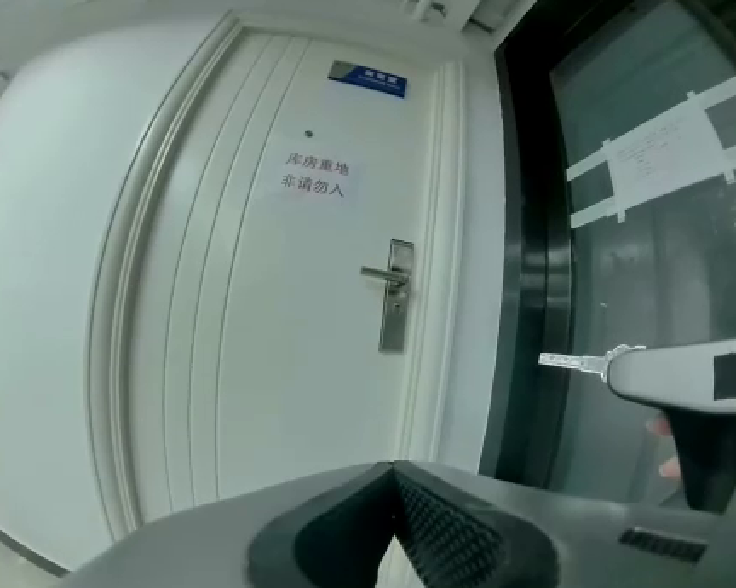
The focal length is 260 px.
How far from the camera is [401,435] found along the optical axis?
2.214ft

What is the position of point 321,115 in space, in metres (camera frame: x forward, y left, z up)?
(0.803, 0.164, 0.605)

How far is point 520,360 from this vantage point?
2.233 feet

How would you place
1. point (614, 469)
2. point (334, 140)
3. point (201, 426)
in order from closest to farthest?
point (614, 469) → point (201, 426) → point (334, 140)

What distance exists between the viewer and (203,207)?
2.268 ft

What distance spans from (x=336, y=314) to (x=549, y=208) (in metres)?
0.802

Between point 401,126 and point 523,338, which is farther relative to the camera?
point 401,126

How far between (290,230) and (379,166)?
0.351 metres

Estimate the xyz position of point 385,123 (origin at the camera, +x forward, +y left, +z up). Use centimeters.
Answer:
(84.1, -5.2, 60.0)

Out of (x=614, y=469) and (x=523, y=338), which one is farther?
(x=523, y=338)

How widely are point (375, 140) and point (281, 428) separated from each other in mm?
935

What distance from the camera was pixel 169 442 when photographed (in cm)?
56.2

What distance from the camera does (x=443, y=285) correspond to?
0.735 meters

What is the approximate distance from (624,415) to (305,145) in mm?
1167

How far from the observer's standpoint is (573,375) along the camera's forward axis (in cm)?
58.8

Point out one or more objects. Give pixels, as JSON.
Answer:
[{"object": "key", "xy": [569, 362]}]

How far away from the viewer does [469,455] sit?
0.680 m

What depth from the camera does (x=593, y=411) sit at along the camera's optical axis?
1.606 ft
